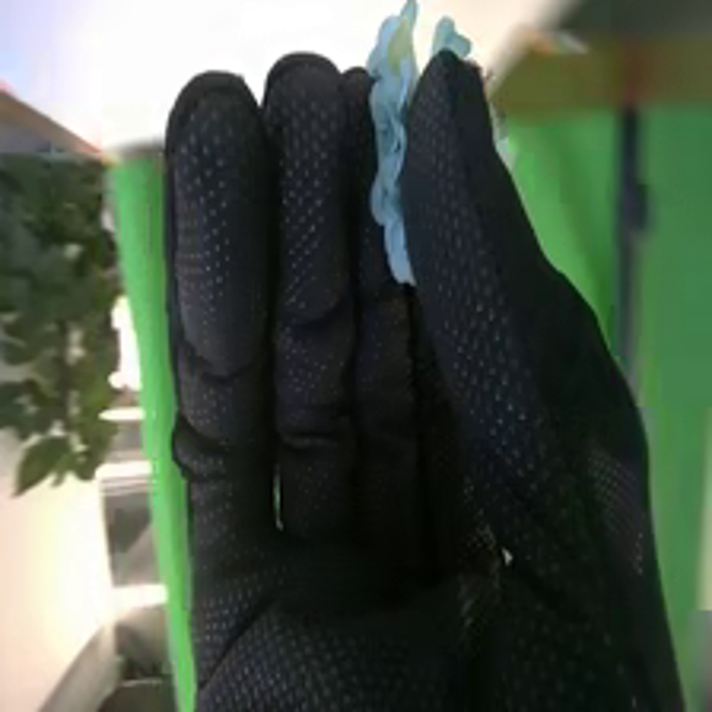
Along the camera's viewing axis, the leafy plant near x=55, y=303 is 228.3 centimeters out.
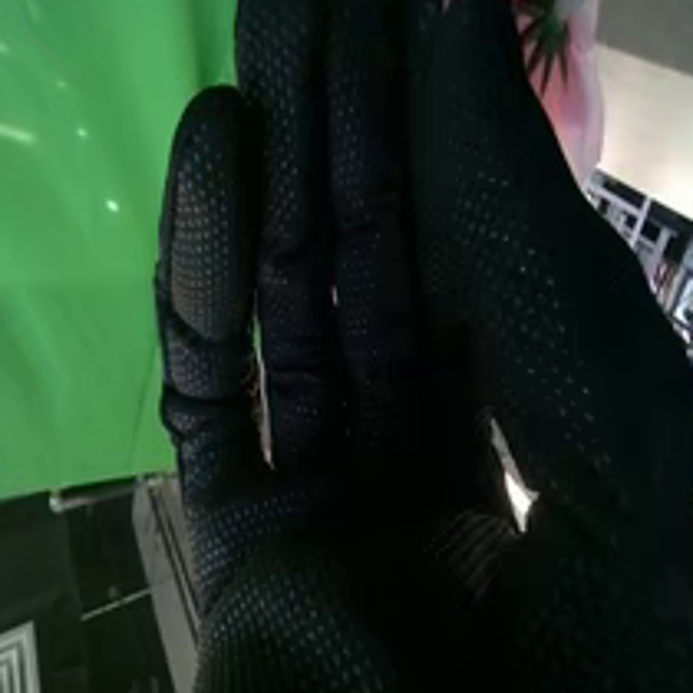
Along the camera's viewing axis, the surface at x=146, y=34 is 103.0 centimeters out.
